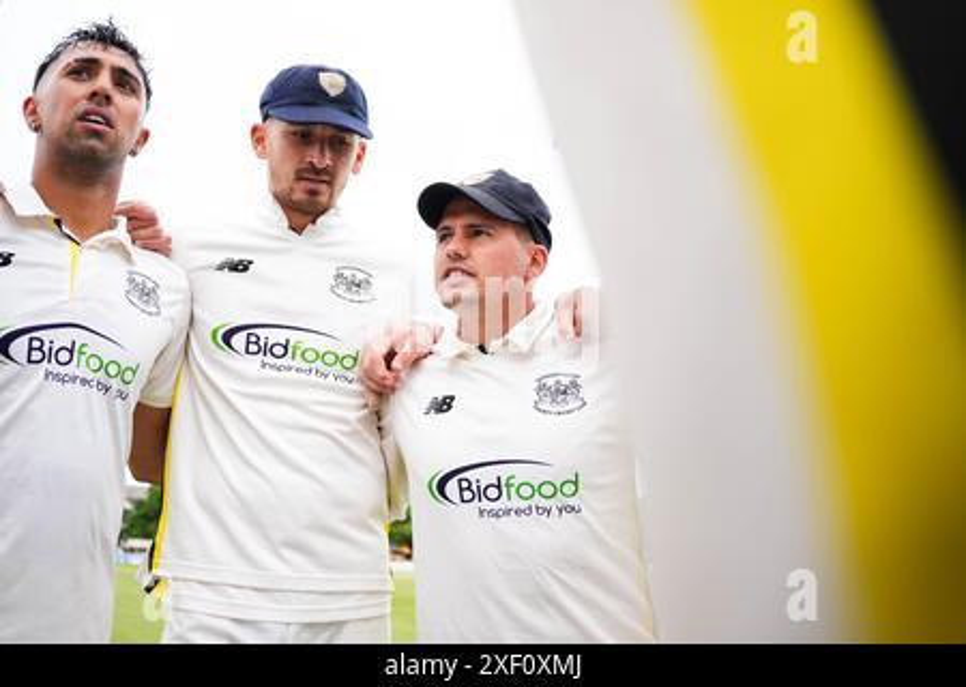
In camera coordinates, the navy blue cricket cap seen at <492, 200> has a depth of 2.43 meters.
Looking at the surface at <657, 136> and the cricketer in white shirt seen at <516, 445>, the camera sits closer to the surface at <657, 136>.
The camera's distance to the surface at <784, 181> comes out to 1.61 meters.
The bidfood logo on shirt seen at <507, 490> lies at roughly 2.25 meters from the camera.
A straight line from the man wearing navy baseball cap seen at <282, 396> to the cricketer in white shirt seen at <516, 445> would be 0.43 meters long.
The estimated depth of the man wearing navy baseball cap seen at <282, 396> from the camera is 2.39 meters.
The direct distance between the navy blue cricket cap seen at <492, 200> and the bidfood logo on shirt seen at <507, 490> works out to 0.53 meters.
